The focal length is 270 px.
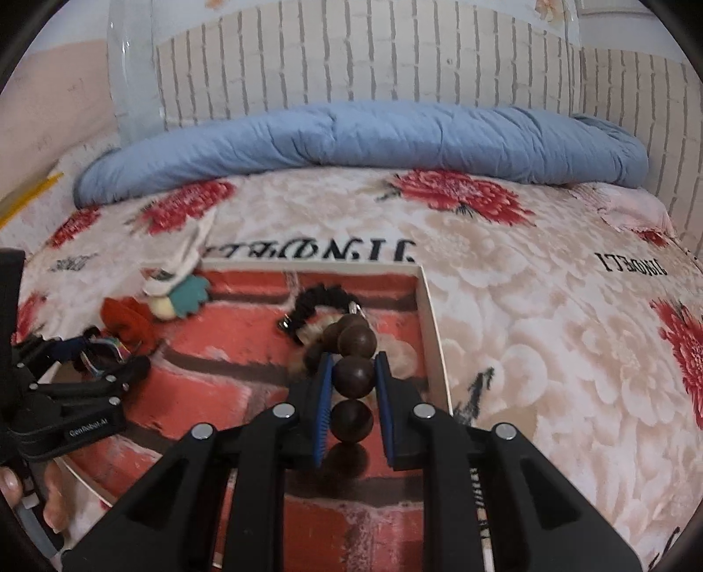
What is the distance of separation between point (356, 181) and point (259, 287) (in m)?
0.334

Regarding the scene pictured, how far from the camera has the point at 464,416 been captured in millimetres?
163

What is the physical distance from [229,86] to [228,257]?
3.044 ft

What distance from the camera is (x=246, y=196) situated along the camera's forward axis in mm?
471

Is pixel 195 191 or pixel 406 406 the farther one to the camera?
pixel 195 191

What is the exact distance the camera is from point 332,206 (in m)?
0.408

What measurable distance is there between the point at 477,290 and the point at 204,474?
26.7cm

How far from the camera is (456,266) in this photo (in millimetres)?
285

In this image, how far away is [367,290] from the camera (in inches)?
9.93

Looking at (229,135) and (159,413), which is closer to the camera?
(159,413)

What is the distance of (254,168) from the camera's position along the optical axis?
58.0cm

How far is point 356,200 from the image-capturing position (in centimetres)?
42.8

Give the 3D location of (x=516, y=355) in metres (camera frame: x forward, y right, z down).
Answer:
(0.191, 0.136, 0.055)

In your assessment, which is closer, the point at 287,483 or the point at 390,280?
the point at 287,483

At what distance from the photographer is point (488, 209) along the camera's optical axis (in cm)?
39.8

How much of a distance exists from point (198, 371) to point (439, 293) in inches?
9.03

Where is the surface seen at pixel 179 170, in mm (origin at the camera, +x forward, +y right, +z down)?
(555, -454, -311)
